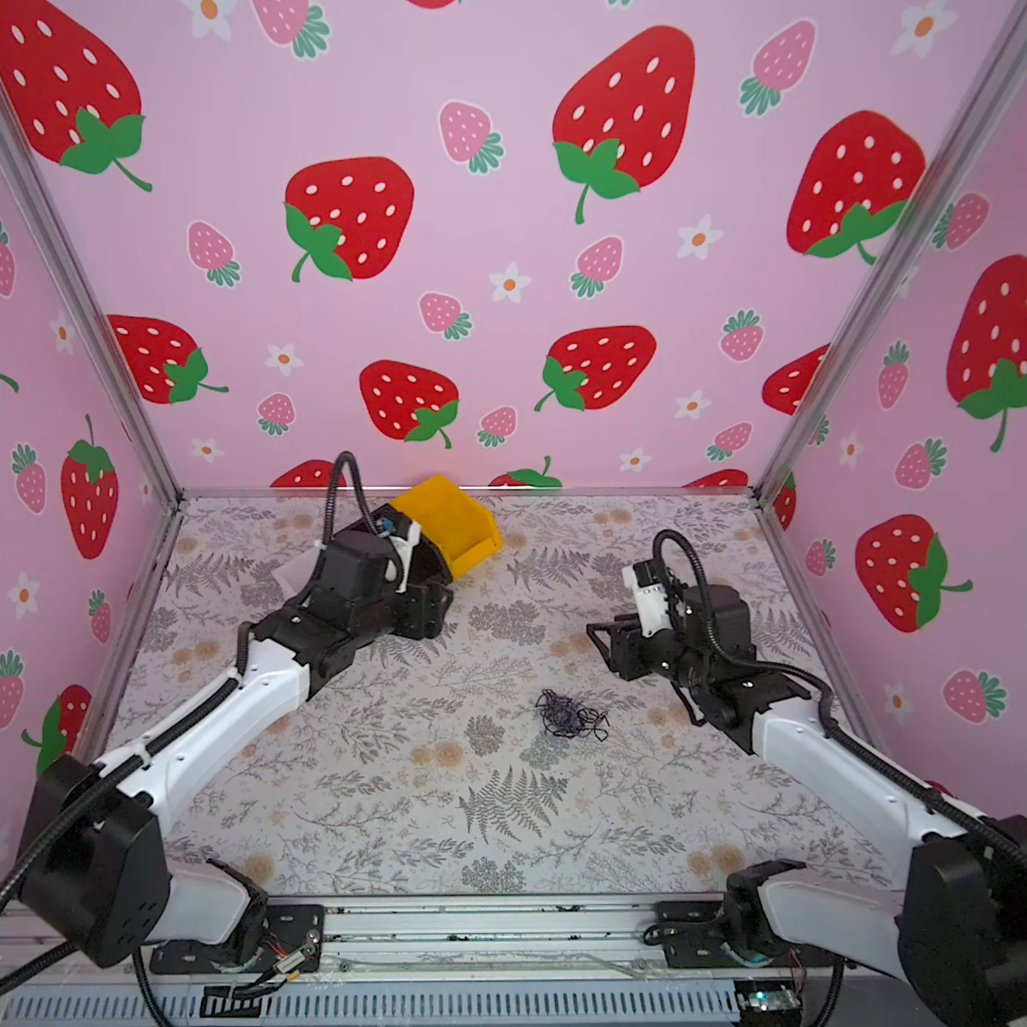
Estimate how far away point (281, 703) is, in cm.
55.2
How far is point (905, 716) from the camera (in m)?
0.913
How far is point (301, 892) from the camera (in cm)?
79.3
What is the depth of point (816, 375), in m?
1.070
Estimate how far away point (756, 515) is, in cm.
121.4
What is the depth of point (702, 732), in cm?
92.5
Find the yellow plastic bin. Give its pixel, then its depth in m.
(467, 531), 1.104 m
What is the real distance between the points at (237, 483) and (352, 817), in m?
0.710
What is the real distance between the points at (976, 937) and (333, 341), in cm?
101.2
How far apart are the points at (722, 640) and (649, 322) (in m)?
0.586
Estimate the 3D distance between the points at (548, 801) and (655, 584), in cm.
34.0
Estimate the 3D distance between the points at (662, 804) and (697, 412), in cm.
67.9
